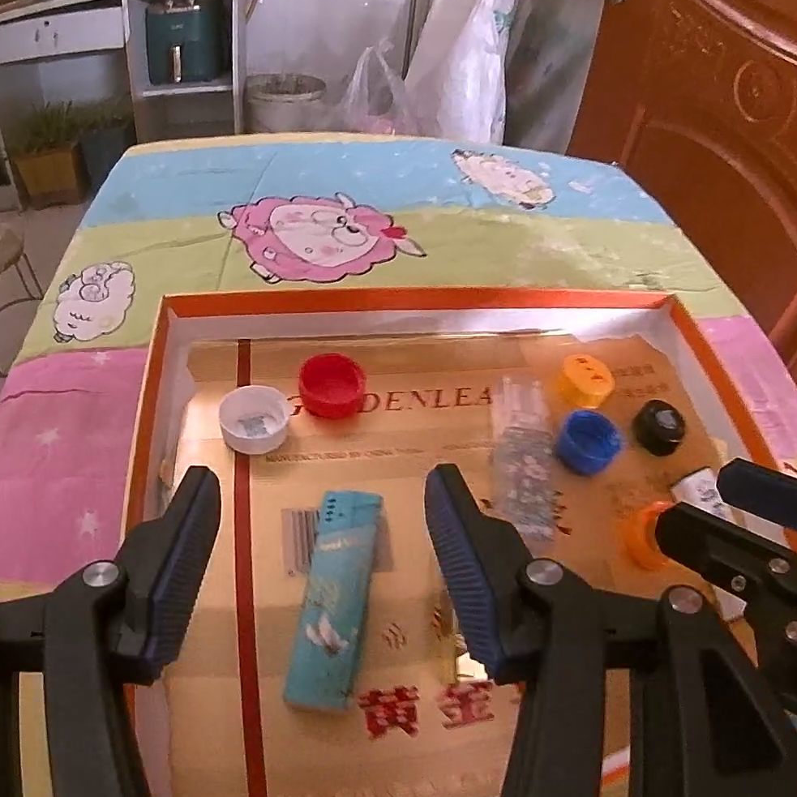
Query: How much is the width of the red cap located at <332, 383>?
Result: 30mm
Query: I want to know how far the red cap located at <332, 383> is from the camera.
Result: 228mm
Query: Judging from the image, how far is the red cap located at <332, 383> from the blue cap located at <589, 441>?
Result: 124mm
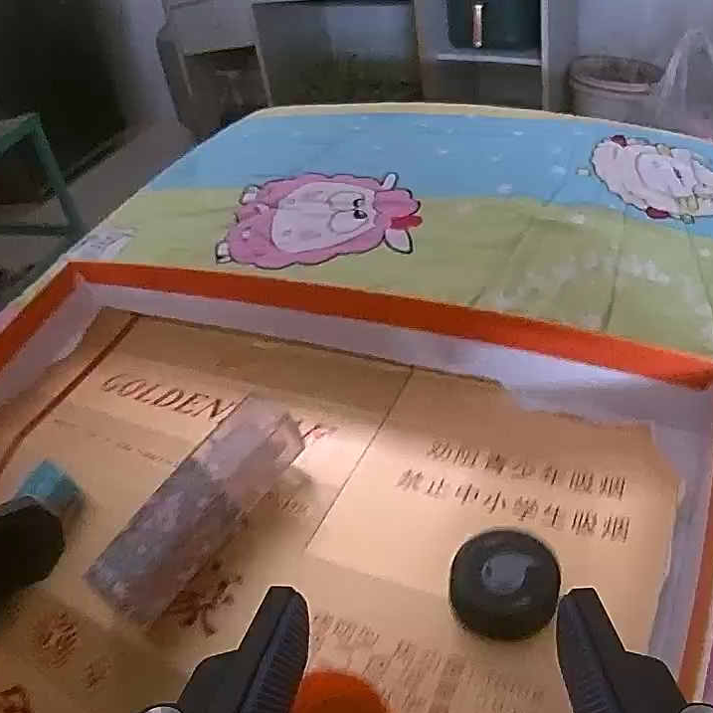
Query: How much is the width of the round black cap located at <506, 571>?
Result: 29mm
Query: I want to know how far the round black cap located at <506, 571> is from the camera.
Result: 156mm
